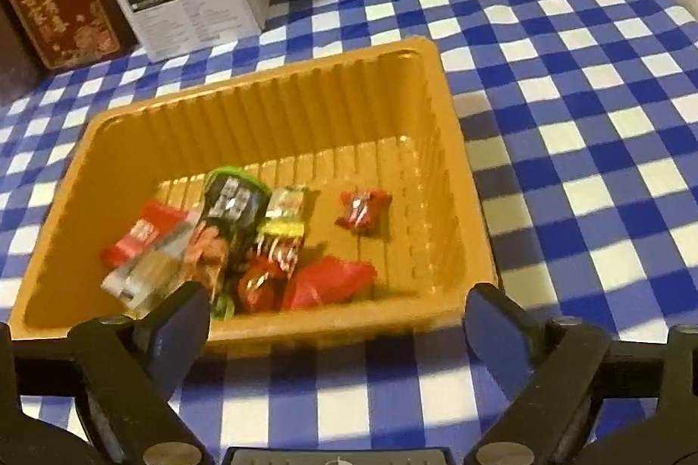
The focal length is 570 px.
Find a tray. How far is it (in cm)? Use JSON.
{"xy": [370, 116], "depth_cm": 40.3}
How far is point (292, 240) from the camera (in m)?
0.347
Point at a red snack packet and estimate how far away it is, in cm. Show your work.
Pixel: (328, 281)
Opposite edges: (288, 286), (376, 272)
Span in the image = √((376 - 288)² + (286 - 272)²) = 89 px
True span ≈ 4.6 cm
Distance from the camera = focal length × true span / span in the image = 570 × 4.6 / 89 = 29.5 cm
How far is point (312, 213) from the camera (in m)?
0.379
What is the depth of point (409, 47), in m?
0.377
